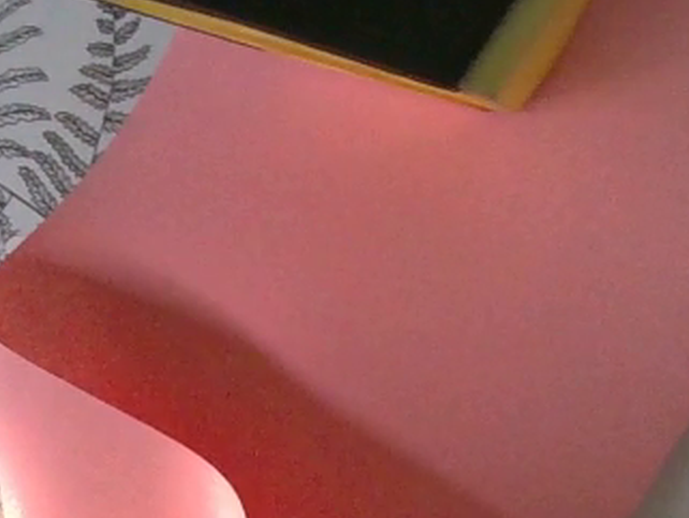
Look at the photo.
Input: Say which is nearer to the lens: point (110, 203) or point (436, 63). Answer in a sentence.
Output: It looks like point (436, 63) is nearer.
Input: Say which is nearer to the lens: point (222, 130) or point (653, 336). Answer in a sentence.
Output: It looks like point (653, 336) is nearer.
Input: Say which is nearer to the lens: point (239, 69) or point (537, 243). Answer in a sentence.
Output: It looks like point (537, 243) is nearer.
